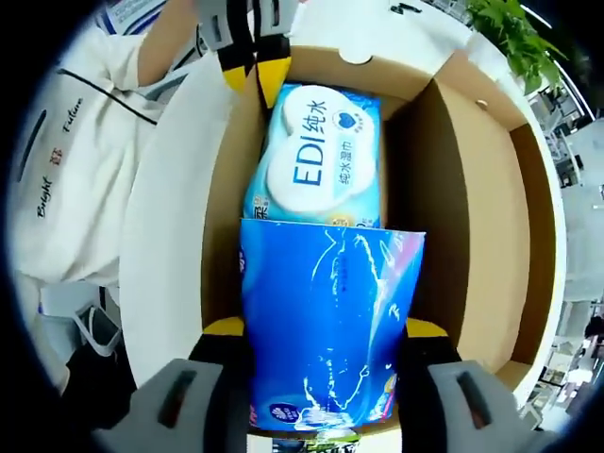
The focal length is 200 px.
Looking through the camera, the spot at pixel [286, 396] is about 7.0 centimeters away.
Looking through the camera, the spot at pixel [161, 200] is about 17.4 centimeters away.
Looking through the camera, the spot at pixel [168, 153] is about 18.1 centimeters away.
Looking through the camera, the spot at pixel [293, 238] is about 8.3 centimeters away.
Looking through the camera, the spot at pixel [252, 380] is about 7.2 centimeters away.
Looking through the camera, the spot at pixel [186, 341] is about 15.6 centimeters away.
